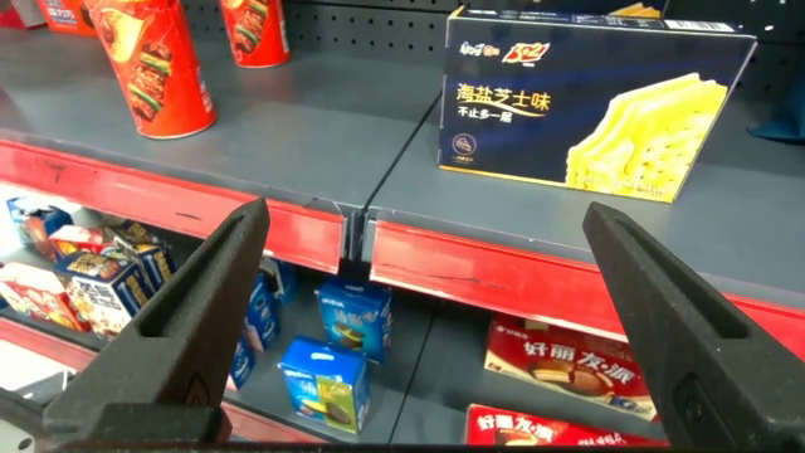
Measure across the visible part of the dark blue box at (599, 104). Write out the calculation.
True size ≈ 16.7 cm
Edges: (442, 92), (718, 114)
Apparent size = sqrt((718 - 442)^2 + (114 - 92)^2) = 277 px
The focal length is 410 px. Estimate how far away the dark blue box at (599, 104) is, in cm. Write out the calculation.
Depth = focal length * true size / apparent size = 410 * 16.7 / 277 = 24.7 cm
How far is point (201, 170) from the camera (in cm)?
32.1
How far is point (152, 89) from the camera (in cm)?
33.1
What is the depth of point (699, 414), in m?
0.074
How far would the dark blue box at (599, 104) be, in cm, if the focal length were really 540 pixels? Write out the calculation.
Depth = focal length * true size / apparent size = 540 * 16.7 / 277 = 32.6 cm
